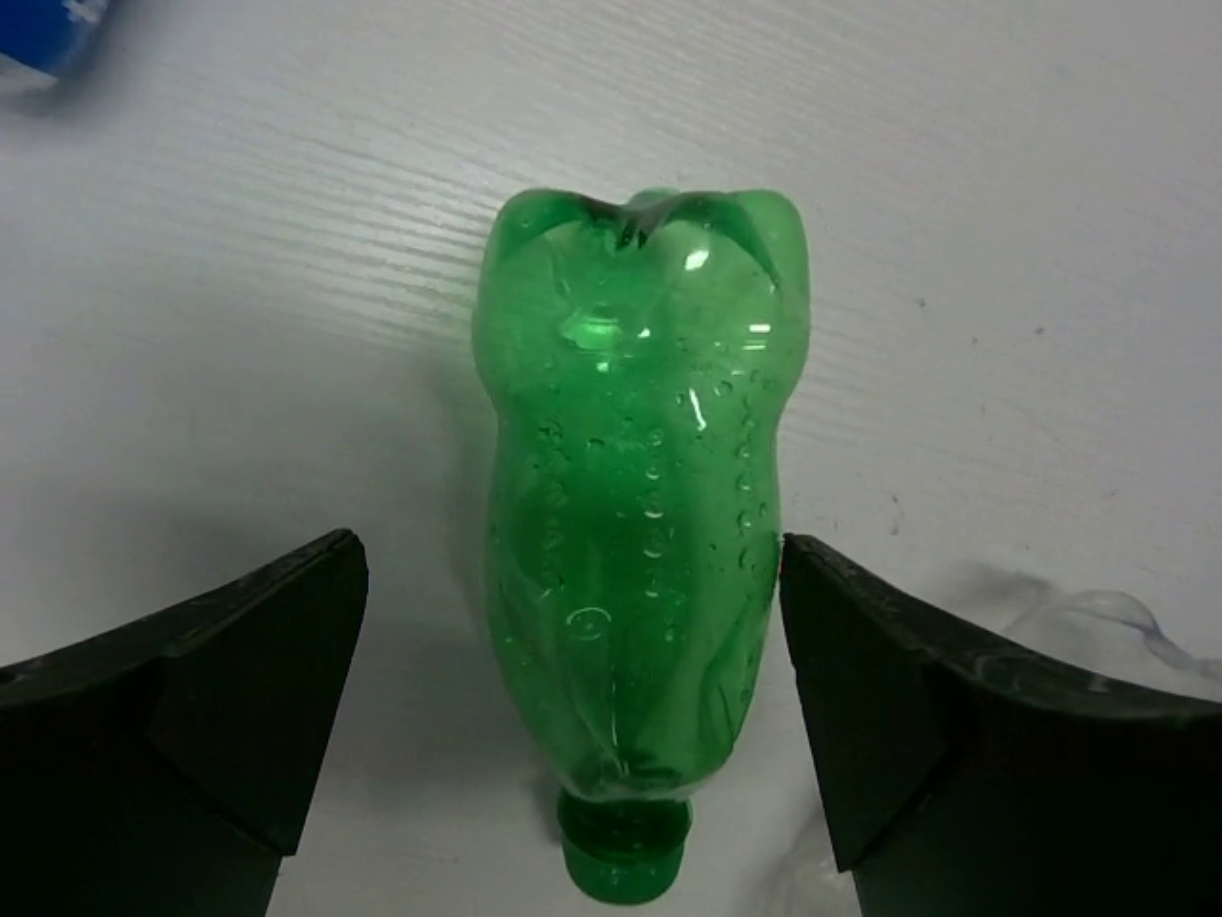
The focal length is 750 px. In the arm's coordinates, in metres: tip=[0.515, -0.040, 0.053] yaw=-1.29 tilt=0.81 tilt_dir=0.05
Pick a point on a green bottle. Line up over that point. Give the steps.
Green bottle: pixel (640, 554)
Spot straight below the gripper: (569, 550)
Offset right in the image ≈ 0.008 m
Offset up in the image ≈ 0.004 m
Image right, in the arm's axes = (cos(yaw), sin(yaw)) = (cos(-1.29), sin(-1.29)) = (0.277, -0.961)
Image up, in the arm's axes = (-sin(yaw), cos(yaw)) = (0.961, 0.277)
Move = offset right × image right + offset up × image up = 0.008 × (0.277, -0.961) + 0.004 × (0.961, 0.277) = (0.006, -0.007) m
Goal = tip + move = (0.515, -0.040) + (0.006, -0.007) = (0.521, -0.047) m
Length of the move = √(0.006² + (-0.007)²) = 0.009 m
Lined up to begin with (within 0.02 m)? 0.009 < 0.02, so yes
